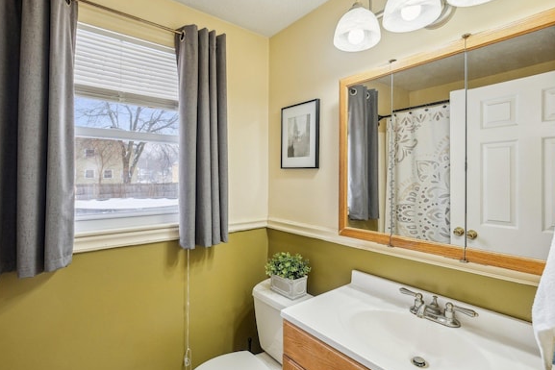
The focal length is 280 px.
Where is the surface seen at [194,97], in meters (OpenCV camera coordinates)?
(-0.44, -0.46, 1.46)

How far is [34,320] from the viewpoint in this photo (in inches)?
46.0

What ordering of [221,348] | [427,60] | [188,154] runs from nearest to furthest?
1. [427,60]
2. [188,154]
3. [221,348]

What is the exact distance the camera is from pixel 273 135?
190 centimetres

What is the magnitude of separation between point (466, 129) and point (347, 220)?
0.64m

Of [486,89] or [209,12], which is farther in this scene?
[209,12]

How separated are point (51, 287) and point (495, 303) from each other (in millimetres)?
1775

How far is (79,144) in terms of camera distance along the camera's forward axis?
4.28 ft

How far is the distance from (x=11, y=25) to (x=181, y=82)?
0.67 metres

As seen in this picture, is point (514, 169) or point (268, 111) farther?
point (268, 111)

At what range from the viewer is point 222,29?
67.6 inches

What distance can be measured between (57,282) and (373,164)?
5.03 feet

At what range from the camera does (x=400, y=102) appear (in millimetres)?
1235

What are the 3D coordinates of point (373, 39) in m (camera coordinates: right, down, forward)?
(0.42, -0.63, 1.22)

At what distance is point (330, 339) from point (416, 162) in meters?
0.78

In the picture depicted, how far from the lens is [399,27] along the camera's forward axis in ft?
3.63

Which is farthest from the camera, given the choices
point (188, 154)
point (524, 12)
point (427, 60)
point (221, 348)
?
point (221, 348)

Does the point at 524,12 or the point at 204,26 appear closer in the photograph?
the point at 524,12

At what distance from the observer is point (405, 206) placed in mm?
1230

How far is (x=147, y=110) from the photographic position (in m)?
1.51

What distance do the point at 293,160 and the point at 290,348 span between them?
101 cm

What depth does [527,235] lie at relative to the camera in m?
0.91

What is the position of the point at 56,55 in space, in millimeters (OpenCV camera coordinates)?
(-895, -525, 1116)
